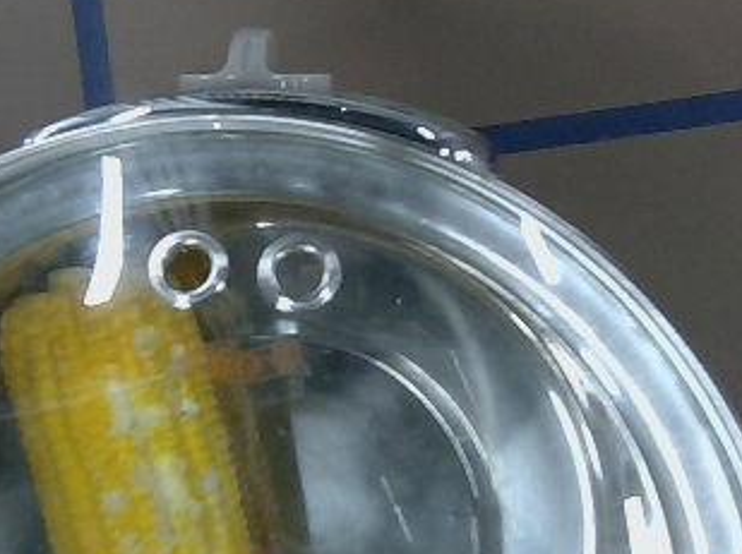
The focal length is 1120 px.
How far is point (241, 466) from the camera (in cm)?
30.3
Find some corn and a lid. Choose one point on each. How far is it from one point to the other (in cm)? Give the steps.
Corn: at (111, 387), depth: about 28.0 cm
Lid: at (234, 332), depth: about 30.2 cm
Offset in the image plane: about 3.1 cm
Depth offset = 30.2 - 28.0 = 2.2 cm
Total distance = sqrt(offset in the image plane^2 + depth offset^2) = sqrt(3.1^2 + 2.2^2) = 3.8 cm
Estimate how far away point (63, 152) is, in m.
0.238
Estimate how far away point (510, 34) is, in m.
0.363
